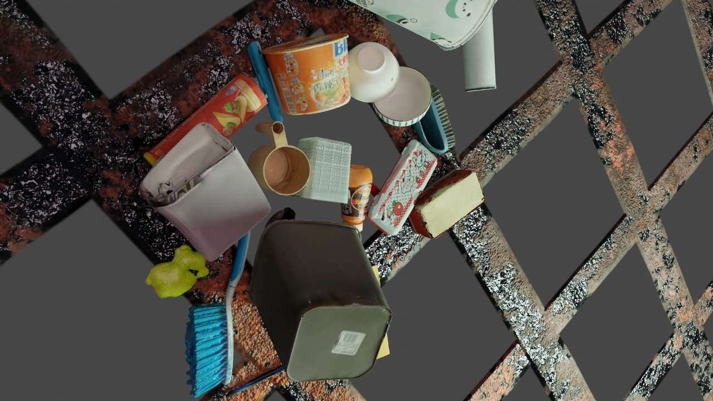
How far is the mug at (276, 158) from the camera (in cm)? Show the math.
Opposite edges: (279, 121), (279, 194)
Actual size across the view ≈ 12.7 cm
Size in pixels = 194 - 121 = 73 px
Focal length ≈ 510 px
Depth = focal length × actual size / size in pixels = 510 × 12.7 / 73 = 88.7 cm
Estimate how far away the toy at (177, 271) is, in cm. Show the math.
Opposite edges: (155, 293), (203, 257)
Actual size across the view ≈ 10.2 cm
Size in pixels = √((203 - 155)² + (293 - 257)²) = 60 px
Depth = focal length × actual size / size in pixels = 510 × 10.2 / 60 = 86.7 cm
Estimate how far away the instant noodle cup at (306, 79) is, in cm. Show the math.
Opposite edges: (262, 51), (348, 51)
Actual size across the view ≈ 14.9 cm
Size in pixels = 348 - 262 = 86 px
Depth = focal length × actual size / size in pixels = 510 × 14.9 / 86 = 88.4 cm
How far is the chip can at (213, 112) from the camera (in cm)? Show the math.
Opposite edges: (152, 165), (253, 79)
Actual size across the view ≈ 22.0 cm
Size in pixels = √((253 - 152)² + (165 - 79)²) = 133 px
Depth = focal length × actual size / size in pixels = 510 × 22.0 / 133 = 84.4 cm
